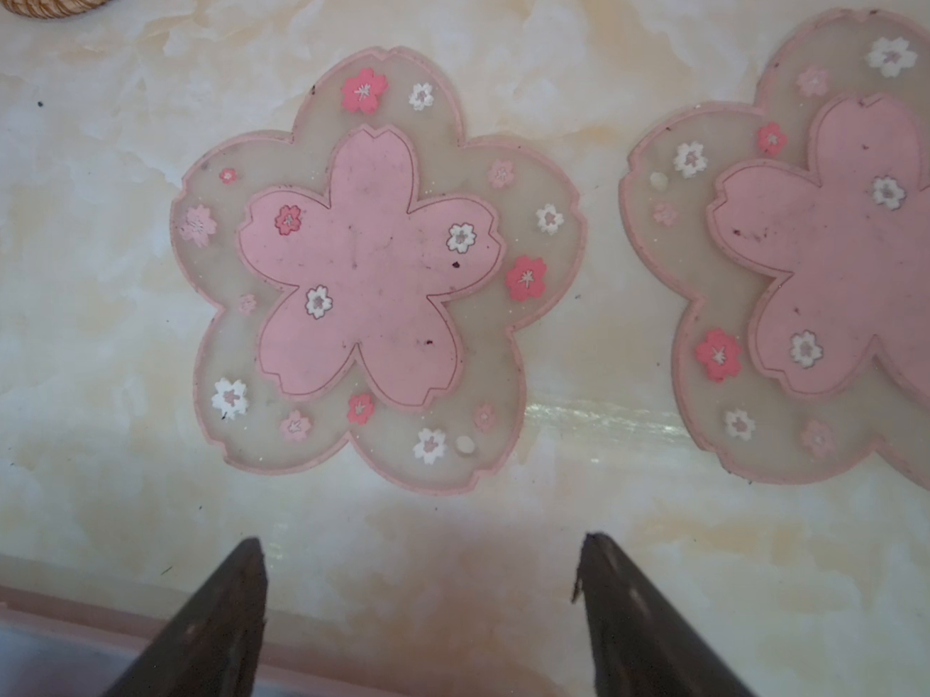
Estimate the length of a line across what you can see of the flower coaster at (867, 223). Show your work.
Physical size ≈ 14.5 cm
Opposite edges: (859, 12), (859, 460)
Size in the image = 460 - 12 = 448 px
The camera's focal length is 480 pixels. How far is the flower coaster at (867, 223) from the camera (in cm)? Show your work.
Depth = focal length × physical size / size in the image = 480 × 14.5 / 448 = 15.5 cm
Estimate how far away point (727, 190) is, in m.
0.166
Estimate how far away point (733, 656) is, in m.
0.148
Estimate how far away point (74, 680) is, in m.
0.166
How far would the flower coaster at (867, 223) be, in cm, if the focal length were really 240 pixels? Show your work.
Depth = focal length × physical size / size in the image = 240 × 14.5 / 448 = 7.8 cm
